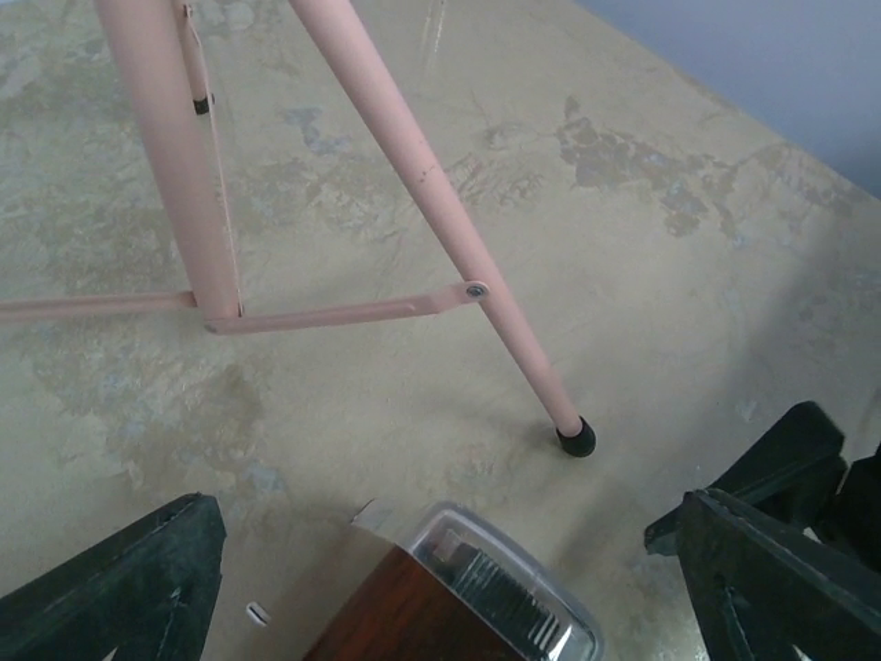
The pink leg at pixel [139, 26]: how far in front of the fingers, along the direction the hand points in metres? around 0.092 metres
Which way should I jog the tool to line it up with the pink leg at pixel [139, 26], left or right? left
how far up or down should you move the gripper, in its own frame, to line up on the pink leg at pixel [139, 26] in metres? 0.084 metres up
